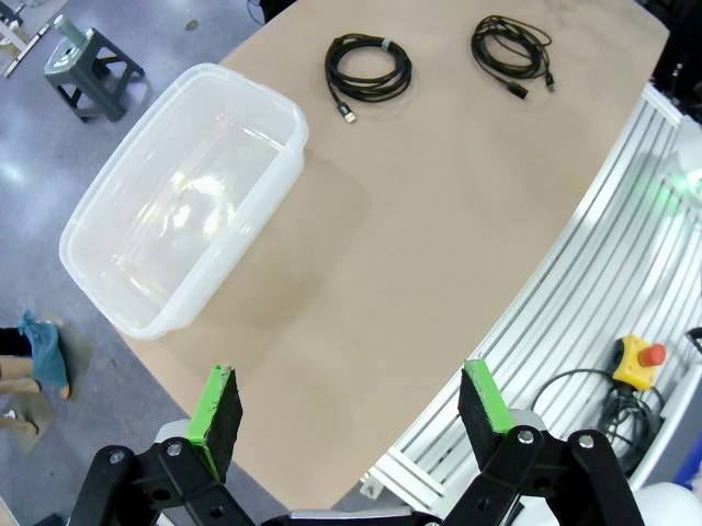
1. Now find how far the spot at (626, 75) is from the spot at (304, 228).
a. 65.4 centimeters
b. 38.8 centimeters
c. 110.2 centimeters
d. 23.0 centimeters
a.
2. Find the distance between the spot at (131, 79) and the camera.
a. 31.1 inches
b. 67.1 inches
b.
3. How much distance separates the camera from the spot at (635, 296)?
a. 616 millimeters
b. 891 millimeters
a.
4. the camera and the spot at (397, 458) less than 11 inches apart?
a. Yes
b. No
b.
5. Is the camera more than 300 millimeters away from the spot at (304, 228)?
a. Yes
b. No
a.
